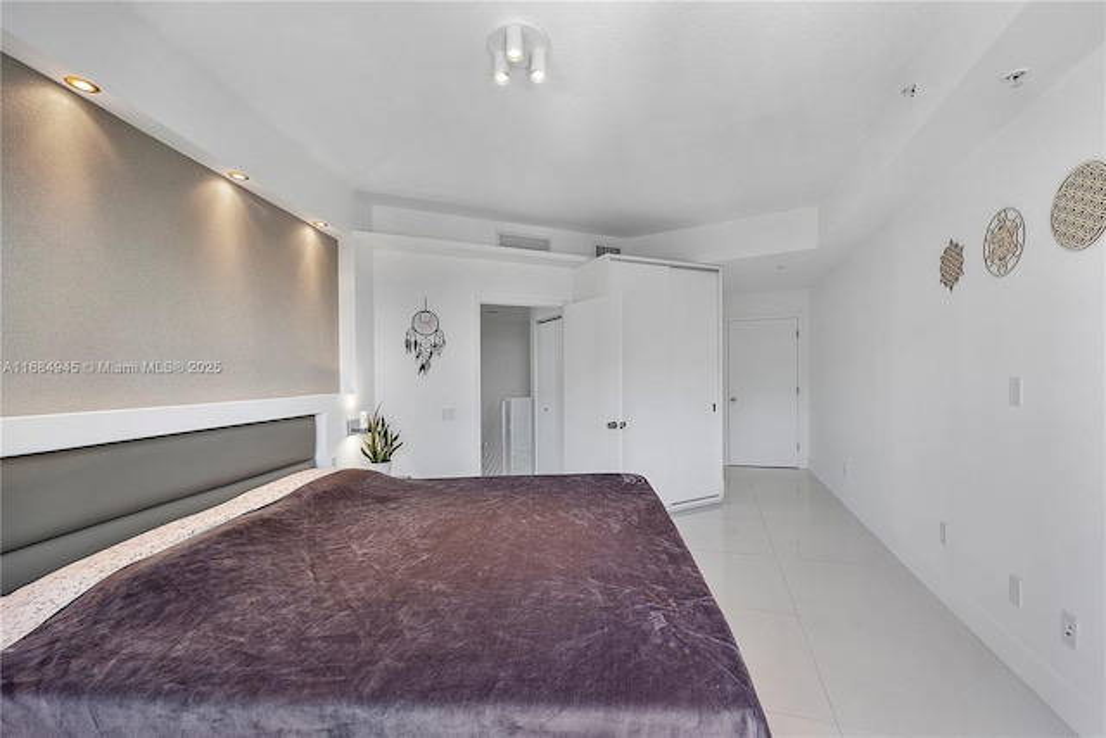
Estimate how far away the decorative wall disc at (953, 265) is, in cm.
214.3
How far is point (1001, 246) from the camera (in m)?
1.774
